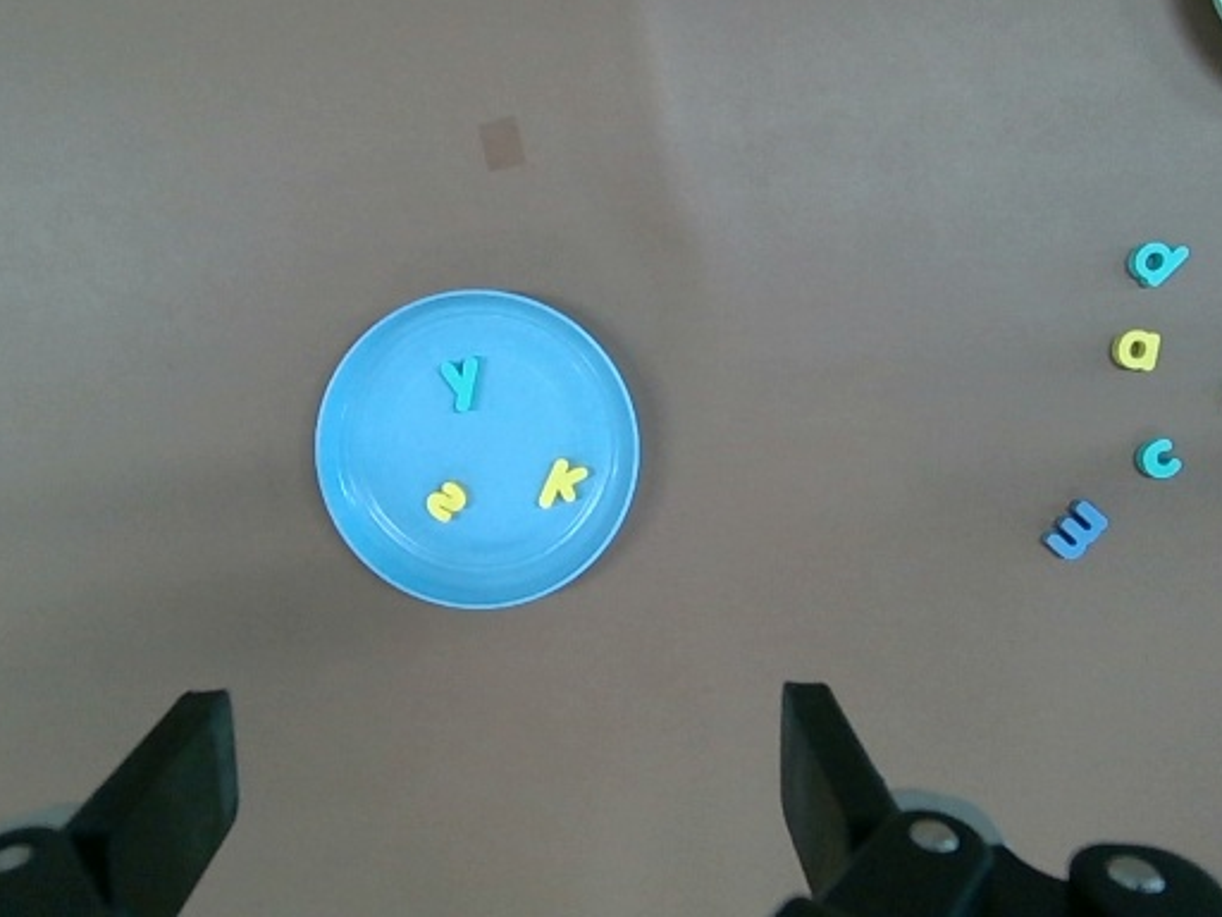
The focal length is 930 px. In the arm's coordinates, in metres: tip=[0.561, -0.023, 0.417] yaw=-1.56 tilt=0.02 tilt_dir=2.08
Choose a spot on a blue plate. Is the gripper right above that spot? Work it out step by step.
Blue plate: at (528, 392)
Where the gripper would land: (564, 389)
Offset right in the picture ≈ -0.023 m
Offset up in the picture ≈ -0.002 m
Picture right, in the arm's axes = (cos(yaw), sin(yaw)) = (cos(-1.56), sin(-1.56)) = (0.011, -1.000)
Picture up, in the arm's axes = (-sin(yaw), cos(yaw)) = (1.000, 0.011)
Move = offset right × picture right + offset up × picture up = -0.023 × (0.011, -1.000) + (-0.002) × (1.000, 0.011) = (-0.002, 0.023) m
Goal = tip + move = (0.561, -0.023) + (-0.002, 0.023) = (0.559, 0.000) m
Distance to move = √((-0.002)² + 0.023²) = 0.023 m
Lined up (within 0.02 m)? 0.023 ≥ 0.02, so no
